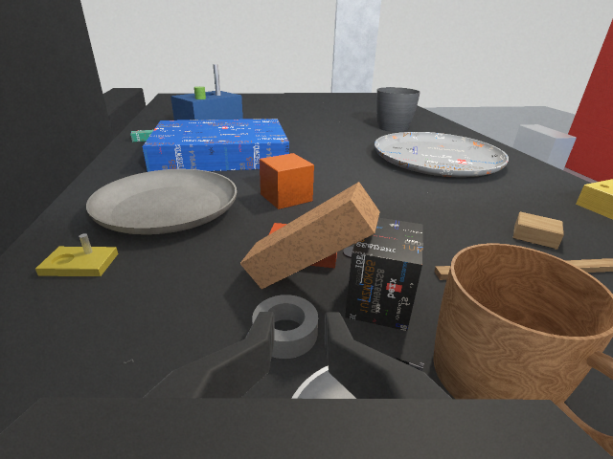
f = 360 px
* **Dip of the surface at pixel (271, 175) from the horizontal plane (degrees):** 90
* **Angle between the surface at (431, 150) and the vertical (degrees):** 90
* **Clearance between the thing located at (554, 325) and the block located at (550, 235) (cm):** 18.8
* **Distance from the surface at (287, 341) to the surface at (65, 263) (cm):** 26.1
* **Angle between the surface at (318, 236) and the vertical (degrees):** 0
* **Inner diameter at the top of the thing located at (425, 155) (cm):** 24.1
